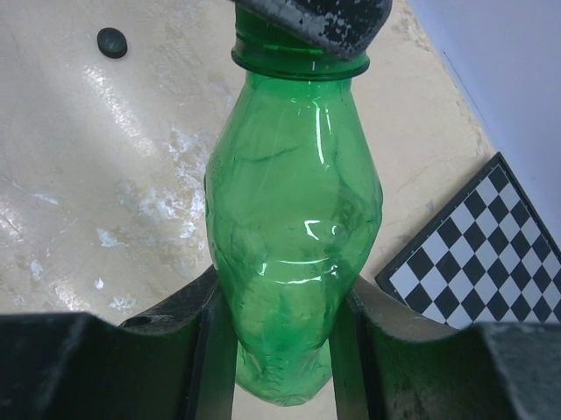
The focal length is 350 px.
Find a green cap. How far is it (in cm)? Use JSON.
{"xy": [266, 50], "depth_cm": 7.3}
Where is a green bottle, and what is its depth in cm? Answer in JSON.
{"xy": [293, 188], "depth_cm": 8.5}
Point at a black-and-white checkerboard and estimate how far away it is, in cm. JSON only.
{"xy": [484, 262], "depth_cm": 51.9}
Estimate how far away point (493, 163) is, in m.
0.550
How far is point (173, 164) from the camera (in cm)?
39.3
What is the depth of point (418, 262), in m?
0.476
